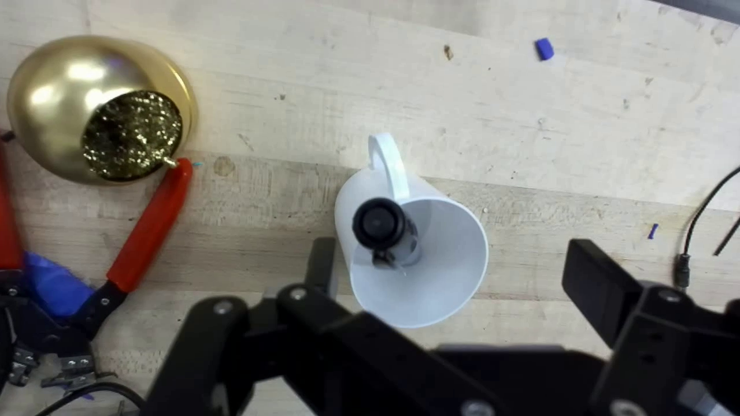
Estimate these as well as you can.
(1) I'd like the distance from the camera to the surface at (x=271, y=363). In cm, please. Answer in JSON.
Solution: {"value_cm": 11.4}
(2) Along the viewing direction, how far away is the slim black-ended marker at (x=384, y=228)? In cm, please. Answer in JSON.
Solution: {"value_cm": 14.5}
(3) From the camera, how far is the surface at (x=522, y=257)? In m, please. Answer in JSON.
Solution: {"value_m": 0.329}
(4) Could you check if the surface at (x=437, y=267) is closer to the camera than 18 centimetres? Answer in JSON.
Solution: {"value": false}
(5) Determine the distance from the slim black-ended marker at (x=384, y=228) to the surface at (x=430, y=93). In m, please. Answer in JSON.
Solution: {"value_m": 0.151}
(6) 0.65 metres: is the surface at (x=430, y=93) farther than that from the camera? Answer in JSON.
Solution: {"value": false}
